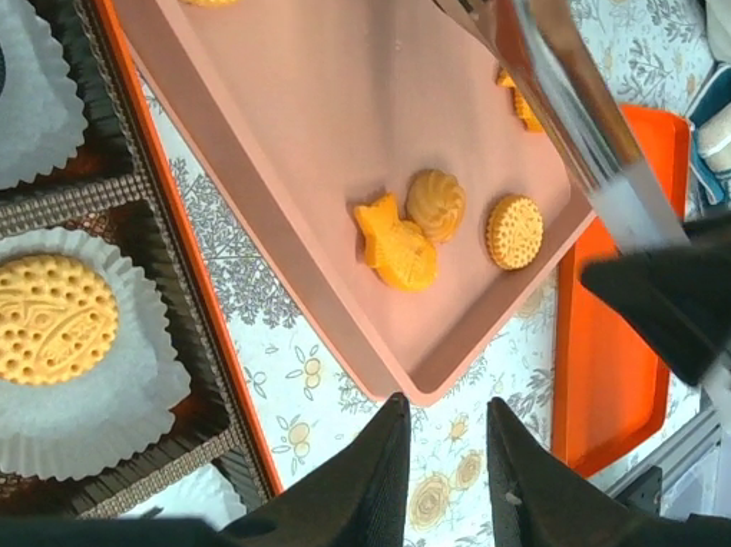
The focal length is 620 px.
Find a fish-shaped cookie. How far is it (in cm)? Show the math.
Position in the image: (403, 255)
Opposite edges: (361, 206), (427, 287)
Size in the image = sqrt((427 - 361)^2 + (287 - 206)^2) = 104 px
Real size ≈ 5.7 cm
Distance from the camera = focal length * real size / size in the image = 620 * 5.7 / 104 = 34.0 cm
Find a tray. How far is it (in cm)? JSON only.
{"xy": [323, 82], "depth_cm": 28.8}
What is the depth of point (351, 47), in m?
0.297
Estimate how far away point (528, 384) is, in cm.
48.8
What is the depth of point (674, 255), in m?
0.252
